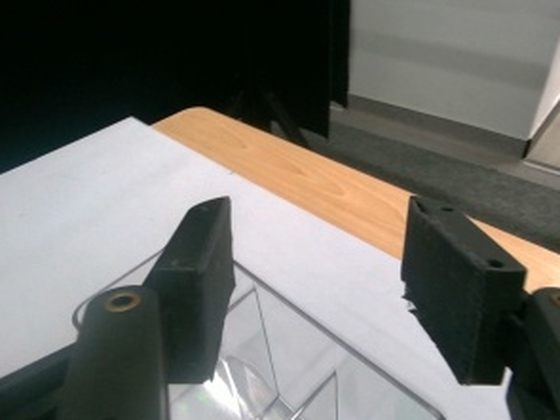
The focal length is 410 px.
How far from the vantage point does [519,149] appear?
1386 millimetres

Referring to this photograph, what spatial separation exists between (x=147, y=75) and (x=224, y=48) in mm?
287

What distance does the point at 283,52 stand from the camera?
122.4cm

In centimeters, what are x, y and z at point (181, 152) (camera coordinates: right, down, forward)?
(-10.6, -6.1, 44.2)

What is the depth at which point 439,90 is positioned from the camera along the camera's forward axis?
1.48m

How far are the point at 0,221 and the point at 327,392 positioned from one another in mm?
326

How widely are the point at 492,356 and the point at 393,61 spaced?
5.348ft

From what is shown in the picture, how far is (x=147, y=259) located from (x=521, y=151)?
4.666 ft

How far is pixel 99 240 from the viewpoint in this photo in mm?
343

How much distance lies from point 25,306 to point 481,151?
1.50 metres

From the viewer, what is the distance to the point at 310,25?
1.15 metres

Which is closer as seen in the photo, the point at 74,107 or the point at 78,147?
the point at 78,147

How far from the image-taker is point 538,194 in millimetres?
1263

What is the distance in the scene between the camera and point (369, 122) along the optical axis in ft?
5.51

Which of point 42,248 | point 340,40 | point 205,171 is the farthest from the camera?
point 340,40

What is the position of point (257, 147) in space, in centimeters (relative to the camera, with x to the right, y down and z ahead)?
(-2.6, -7.3, 47.8)

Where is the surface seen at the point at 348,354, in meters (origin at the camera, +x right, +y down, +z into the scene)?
(0.040, 0.085, 0.244)

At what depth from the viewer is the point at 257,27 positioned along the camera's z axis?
1.20 metres

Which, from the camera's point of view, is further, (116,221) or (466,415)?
(116,221)

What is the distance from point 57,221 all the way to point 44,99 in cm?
62.5

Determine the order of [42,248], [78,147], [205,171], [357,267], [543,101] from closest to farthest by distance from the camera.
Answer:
[357,267]
[42,248]
[205,171]
[78,147]
[543,101]

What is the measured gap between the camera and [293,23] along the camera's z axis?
45.71 inches

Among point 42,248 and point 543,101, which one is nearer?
point 42,248
